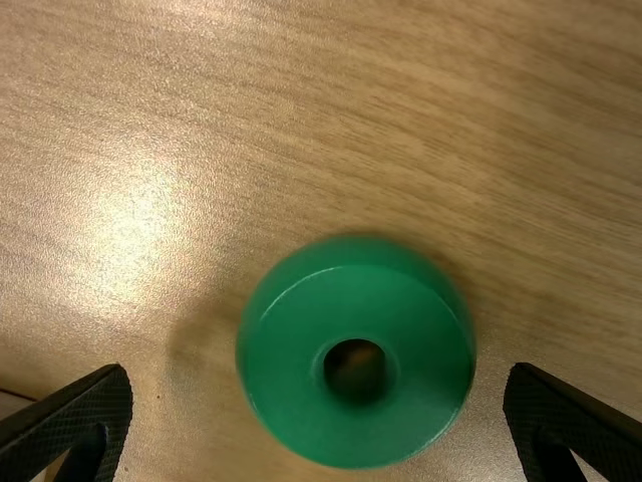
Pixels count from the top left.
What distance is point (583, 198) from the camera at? Around 0.098 metres
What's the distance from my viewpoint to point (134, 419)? Around 0.113 metres
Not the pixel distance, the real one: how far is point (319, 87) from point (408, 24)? Around 0.025 metres
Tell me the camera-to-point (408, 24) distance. Around 0.091 metres
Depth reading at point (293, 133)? Around 0.097 metres
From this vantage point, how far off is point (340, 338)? Around 0.086 metres
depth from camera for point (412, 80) Around 0.094 metres
